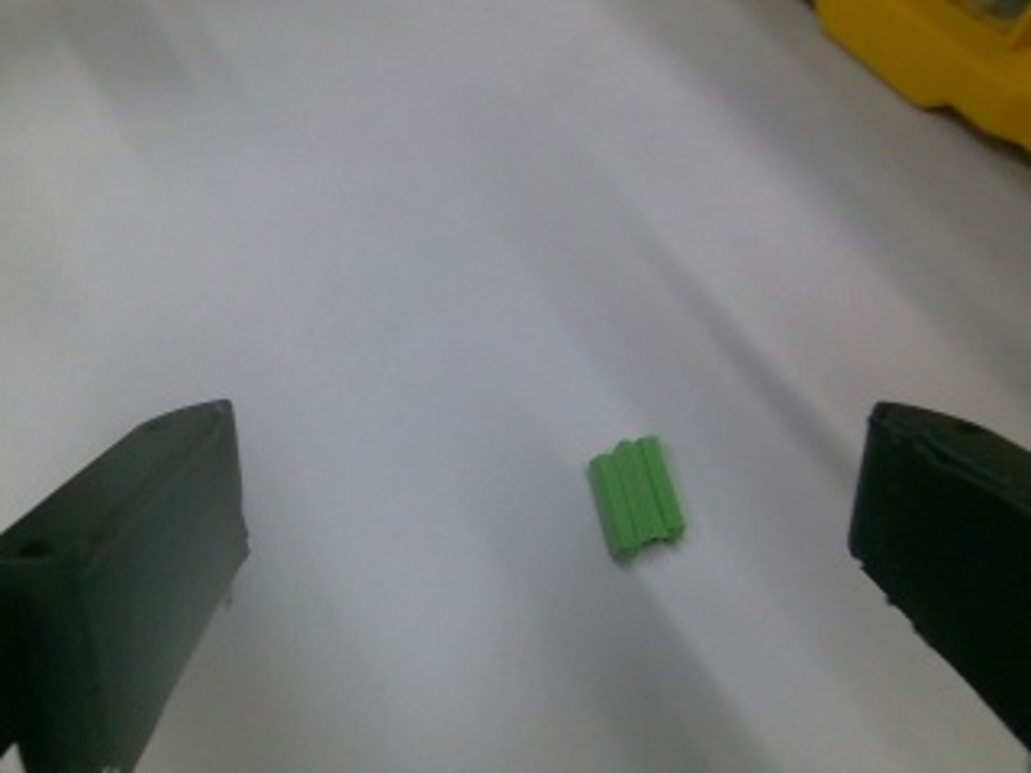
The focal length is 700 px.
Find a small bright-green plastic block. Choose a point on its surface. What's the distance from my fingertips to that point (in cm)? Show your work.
Where the fingertips would meet: at (537, 425), depth ≈ 11.2 cm
Small bright-green plastic block: at (633, 484), depth ≈ 16.7 cm
Forward = object depth - fingertip depth = 16.7 - 11.2 = 5.5 cm
Right of the fingertips ≈ 2.7 cm
Down from the fingertips ≈ 1.7 cm
Total distance = √(forward² + right² + down²) = √(5.5² + 2.7² + 1.7²) = 6.4 cm
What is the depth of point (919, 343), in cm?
18.7
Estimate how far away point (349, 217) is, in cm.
22.0
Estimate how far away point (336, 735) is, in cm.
14.6
